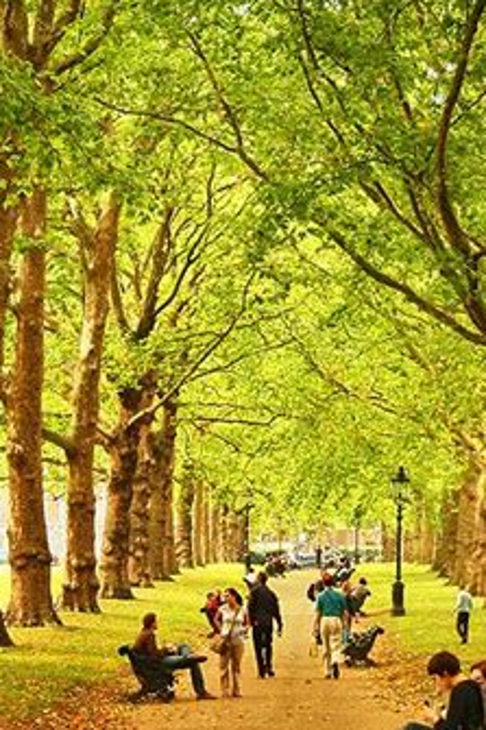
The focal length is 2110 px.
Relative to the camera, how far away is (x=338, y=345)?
5579cm

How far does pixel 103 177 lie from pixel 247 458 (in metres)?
50.1

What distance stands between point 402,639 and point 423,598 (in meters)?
22.7

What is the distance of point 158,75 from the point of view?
1491 inches

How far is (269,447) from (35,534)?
3409 cm

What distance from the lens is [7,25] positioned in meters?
30.8

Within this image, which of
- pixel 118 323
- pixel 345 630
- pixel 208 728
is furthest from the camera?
pixel 118 323

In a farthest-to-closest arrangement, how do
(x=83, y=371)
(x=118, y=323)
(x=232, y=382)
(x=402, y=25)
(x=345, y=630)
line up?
(x=232, y=382) > (x=118, y=323) > (x=83, y=371) > (x=345, y=630) > (x=402, y=25)

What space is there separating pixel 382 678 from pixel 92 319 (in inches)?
559

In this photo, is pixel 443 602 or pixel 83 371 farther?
pixel 443 602

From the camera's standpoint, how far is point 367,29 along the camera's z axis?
1178 inches

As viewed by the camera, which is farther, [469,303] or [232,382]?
[232,382]

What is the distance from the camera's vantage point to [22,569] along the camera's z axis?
38548mm

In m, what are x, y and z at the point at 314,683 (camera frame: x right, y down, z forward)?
(1.15, 5.08, 33.99)

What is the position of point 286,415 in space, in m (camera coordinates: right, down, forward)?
(1.36, 1.56, 66.06)

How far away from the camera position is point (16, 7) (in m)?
30.9

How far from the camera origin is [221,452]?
7861 cm

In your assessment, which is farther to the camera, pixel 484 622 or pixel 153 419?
pixel 153 419

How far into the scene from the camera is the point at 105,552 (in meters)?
55.5

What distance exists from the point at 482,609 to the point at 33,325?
1906 cm

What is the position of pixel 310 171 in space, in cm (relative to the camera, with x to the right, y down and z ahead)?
(113, -323, 3501)

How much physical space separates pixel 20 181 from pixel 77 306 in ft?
104

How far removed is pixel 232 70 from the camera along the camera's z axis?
34.8 metres
